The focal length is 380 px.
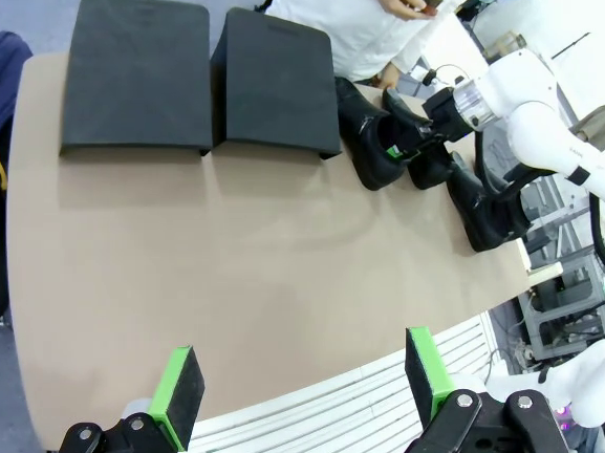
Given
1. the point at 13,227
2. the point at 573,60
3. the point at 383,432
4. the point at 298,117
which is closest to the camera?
the point at 13,227

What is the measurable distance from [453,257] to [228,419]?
589mm

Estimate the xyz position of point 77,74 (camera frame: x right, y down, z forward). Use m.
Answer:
(-0.306, -0.210, 0.429)

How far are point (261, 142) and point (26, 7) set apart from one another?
1.816m

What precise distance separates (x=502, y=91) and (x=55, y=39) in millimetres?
1824

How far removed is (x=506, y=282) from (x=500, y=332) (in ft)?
5.510

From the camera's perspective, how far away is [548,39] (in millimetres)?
2926

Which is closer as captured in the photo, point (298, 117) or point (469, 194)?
point (298, 117)

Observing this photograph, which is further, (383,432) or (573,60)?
(573,60)

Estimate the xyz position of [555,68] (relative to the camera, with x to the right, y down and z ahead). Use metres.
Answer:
(2.510, -1.584, 2.972)

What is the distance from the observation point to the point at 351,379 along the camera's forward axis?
73.5 cm

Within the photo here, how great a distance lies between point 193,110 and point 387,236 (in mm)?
430

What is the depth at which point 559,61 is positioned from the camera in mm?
2912

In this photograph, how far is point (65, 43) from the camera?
4.572 ft

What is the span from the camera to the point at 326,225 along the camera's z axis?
66.4 centimetres

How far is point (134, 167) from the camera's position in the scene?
0.519m

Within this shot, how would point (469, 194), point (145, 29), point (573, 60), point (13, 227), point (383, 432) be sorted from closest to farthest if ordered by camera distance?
point (13, 227) < point (145, 29) < point (383, 432) < point (469, 194) < point (573, 60)

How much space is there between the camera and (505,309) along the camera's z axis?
242.4 cm

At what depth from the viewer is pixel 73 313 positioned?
407 mm

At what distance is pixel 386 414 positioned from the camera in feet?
2.434

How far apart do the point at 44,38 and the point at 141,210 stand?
155.4 cm

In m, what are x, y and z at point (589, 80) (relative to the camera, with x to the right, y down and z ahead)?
(2.722, -1.406, 2.683)

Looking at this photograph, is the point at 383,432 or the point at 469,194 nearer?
the point at 383,432
